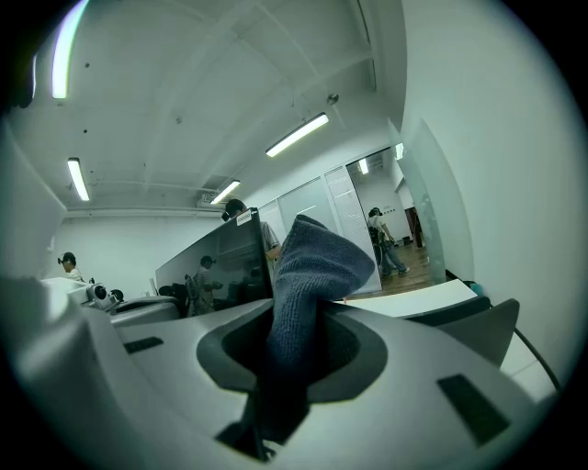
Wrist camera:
### Locate the cloth with one point. Not visible? Then just say can't see it.
<308, 285>

### Looking at this photo, what's the depth of the point at <356, 339> (m)? Reply in plain English.
0.06 meters from the camera.

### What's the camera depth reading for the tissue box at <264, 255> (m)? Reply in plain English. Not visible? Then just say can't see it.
can't see it

